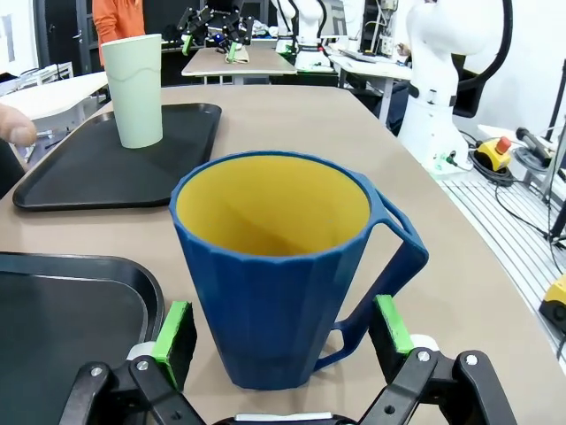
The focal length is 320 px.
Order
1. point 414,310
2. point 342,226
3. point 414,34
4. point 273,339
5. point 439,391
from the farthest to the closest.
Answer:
point 414,34, point 414,310, point 342,226, point 273,339, point 439,391

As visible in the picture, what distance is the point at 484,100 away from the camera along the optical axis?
7.907 feet

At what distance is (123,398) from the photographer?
8.4 centimetres

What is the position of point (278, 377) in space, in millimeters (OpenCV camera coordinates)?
(-2, 82, 151)

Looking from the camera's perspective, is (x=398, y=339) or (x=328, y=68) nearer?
(x=398, y=339)

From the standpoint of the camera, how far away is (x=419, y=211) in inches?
12.89

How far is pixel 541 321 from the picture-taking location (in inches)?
13.80

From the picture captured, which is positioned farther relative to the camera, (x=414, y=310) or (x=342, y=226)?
(x=414, y=310)

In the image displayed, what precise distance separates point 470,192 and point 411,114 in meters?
0.227

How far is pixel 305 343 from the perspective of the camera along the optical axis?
128 millimetres

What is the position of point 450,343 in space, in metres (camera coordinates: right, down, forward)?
(0.119, 0.089, 0.193)

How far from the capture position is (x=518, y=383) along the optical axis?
0.158m

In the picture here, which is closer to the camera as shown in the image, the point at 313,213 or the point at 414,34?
the point at 313,213

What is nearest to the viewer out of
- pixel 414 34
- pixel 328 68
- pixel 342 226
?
pixel 342 226

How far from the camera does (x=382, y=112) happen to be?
1849 mm

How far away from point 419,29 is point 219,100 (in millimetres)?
475

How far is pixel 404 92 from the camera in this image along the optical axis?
6.918 feet

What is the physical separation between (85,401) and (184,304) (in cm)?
6.2

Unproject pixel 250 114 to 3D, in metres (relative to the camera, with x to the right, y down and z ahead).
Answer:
(-0.058, -0.187, 0.562)

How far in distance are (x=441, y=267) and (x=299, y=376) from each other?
0.169m

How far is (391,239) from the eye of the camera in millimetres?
287

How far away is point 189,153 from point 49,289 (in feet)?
0.837

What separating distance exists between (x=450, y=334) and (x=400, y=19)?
15.849 ft
